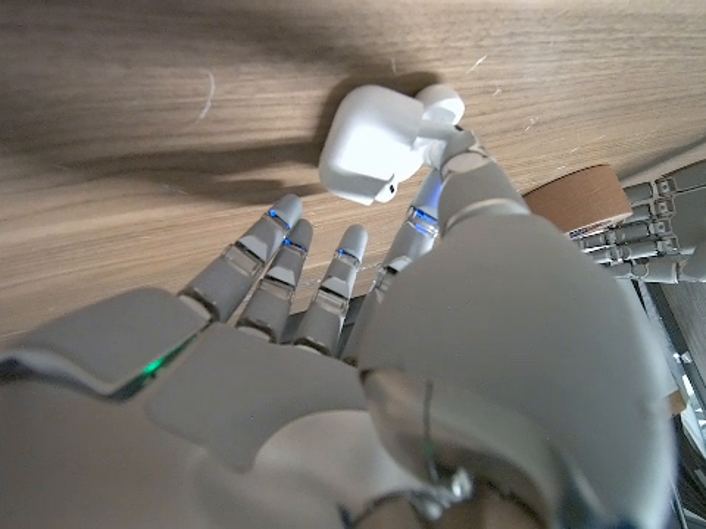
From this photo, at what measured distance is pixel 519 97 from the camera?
179mm

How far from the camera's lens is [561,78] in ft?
0.574

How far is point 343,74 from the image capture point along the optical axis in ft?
0.406

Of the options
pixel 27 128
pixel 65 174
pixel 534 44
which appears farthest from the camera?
pixel 534 44

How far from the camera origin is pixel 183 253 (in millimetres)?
223

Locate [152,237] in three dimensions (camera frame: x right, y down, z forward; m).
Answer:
(-0.121, -0.015, 0.189)

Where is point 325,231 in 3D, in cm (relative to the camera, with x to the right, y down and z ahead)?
(-2.4, -2.5, 27.3)

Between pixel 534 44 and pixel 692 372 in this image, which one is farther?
pixel 692 372

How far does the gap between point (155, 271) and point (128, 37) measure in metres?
0.185

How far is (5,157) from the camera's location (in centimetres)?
10.6

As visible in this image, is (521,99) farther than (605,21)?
Yes

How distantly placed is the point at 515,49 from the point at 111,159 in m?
0.169

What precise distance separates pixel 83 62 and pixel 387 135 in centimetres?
9.6

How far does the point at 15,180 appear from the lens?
11.6 centimetres

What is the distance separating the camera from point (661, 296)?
177.6 cm

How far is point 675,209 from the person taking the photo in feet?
1.294

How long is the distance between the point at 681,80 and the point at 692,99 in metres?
0.054

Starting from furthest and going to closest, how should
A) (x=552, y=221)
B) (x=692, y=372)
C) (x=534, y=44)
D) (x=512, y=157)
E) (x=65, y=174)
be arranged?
(x=692, y=372)
(x=552, y=221)
(x=512, y=157)
(x=534, y=44)
(x=65, y=174)

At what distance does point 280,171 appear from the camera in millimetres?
169

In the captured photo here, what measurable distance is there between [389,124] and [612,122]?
21.6 centimetres

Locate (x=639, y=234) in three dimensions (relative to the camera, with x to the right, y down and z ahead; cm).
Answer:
(34.1, -3.3, 41.9)

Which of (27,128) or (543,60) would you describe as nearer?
(27,128)

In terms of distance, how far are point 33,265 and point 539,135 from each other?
12.61 inches
